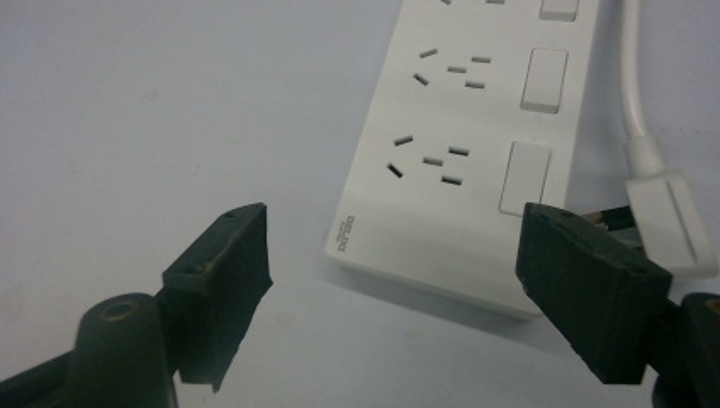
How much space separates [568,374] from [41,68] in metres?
0.373

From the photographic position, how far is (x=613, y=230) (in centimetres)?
13.6

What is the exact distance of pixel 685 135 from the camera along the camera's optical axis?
0.507 ft

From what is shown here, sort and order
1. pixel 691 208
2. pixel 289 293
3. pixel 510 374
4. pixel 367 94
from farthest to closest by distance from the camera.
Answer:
1. pixel 367 94
2. pixel 289 293
3. pixel 510 374
4. pixel 691 208

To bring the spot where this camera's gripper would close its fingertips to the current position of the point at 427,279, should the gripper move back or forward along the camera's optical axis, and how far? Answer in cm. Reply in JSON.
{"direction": "forward", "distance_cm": 2.6}

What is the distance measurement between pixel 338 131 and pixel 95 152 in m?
0.159

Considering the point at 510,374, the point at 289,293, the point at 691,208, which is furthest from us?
the point at 289,293

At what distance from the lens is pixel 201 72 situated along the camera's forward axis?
22.9 centimetres

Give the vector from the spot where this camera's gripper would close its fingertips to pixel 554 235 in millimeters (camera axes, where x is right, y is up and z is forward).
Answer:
(35, -1, -30)

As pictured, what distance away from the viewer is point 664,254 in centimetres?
11.6

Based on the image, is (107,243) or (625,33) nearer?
(625,33)

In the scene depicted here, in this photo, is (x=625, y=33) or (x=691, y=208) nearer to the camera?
(x=691, y=208)

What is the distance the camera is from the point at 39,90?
260 mm

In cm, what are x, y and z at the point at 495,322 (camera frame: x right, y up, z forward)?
(5.5, -4.9, 15.1)

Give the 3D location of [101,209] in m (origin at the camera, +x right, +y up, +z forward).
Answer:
(-0.152, -0.004, 0.216)

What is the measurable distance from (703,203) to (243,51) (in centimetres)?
24.1

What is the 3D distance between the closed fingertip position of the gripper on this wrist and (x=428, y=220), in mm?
37

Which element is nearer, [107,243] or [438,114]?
[438,114]

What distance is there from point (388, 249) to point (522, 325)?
0.206 feet

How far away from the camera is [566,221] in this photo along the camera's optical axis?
83 millimetres

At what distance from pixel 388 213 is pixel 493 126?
5.5cm

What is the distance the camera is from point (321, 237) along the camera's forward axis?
0.587ft

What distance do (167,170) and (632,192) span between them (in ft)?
0.732

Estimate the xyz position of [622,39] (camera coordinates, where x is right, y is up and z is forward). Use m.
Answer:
(0.110, 0.069, 0.154)

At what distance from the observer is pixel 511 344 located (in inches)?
5.78

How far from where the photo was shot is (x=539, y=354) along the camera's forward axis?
0.471 ft

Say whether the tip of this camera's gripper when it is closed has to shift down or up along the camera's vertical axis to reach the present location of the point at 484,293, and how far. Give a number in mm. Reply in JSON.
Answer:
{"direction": "down", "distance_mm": 26}
